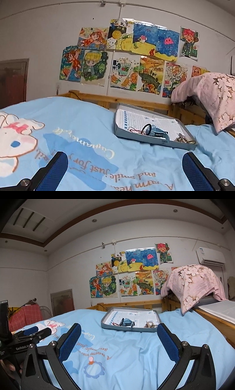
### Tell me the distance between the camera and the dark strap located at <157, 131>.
19.3 in.

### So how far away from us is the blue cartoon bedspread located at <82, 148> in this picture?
13.5 in.

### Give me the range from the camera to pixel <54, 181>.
2.9 in.

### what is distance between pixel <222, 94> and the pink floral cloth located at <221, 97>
0.8 in.

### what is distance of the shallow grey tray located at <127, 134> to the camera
18.1 in.

